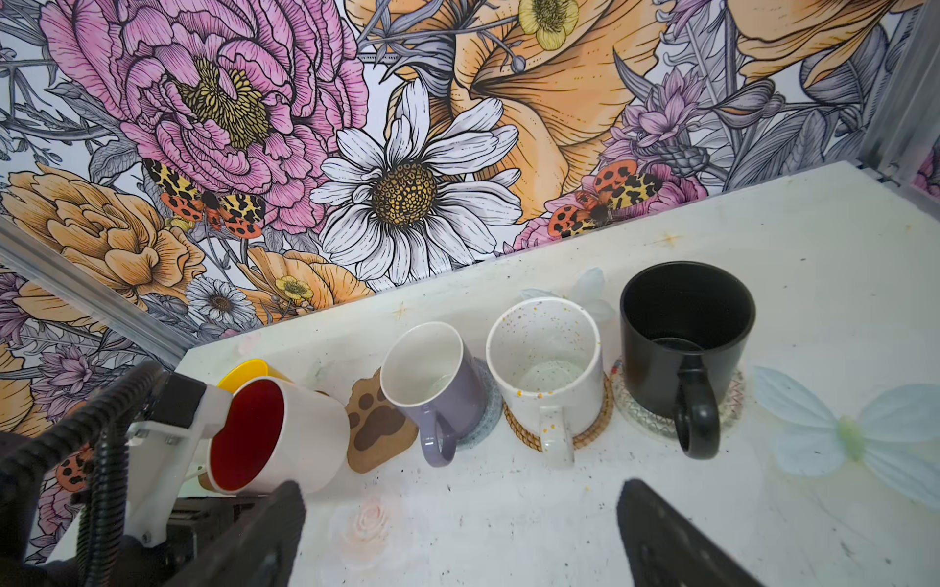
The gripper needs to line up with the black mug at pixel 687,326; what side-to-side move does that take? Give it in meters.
About 0.196 m right, I think.
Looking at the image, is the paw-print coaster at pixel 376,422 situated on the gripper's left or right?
Hmm, left.
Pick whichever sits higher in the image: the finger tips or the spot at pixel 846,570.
In the image, the finger tips appear higher than the spot at pixel 846,570.
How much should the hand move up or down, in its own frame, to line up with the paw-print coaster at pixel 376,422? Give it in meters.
The up/down offset of the paw-print coaster at pixel 376,422 from the tool axis, in the gripper's frame, is 0.204 m down.
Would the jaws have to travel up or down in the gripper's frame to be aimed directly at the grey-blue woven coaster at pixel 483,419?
In the tool frame, the vertical direction toward the grey-blue woven coaster at pixel 483,419 is down.
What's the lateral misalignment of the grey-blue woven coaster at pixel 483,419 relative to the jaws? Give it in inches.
Estimate: 1.1 in right.
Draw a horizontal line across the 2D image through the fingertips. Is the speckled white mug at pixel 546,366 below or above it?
In the 2D image, the speckled white mug at pixel 546,366 is above the fingertips.
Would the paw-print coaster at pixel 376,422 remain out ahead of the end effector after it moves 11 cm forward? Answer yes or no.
yes
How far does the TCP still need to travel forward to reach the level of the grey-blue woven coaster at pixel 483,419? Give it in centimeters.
The grey-blue woven coaster at pixel 483,419 is 20.1 cm ahead.
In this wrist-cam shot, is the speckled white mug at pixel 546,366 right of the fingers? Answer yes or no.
yes
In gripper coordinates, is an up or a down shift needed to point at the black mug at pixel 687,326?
To aim directly at the black mug at pixel 687,326, the end effector must shift, in its own frame, down.
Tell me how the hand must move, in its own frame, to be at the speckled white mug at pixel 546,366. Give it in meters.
In the end effector's own frame, reaching the speckled white mug at pixel 546,366 takes a move of 0.093 m right, 0.115 m down and 0.219 m forward.
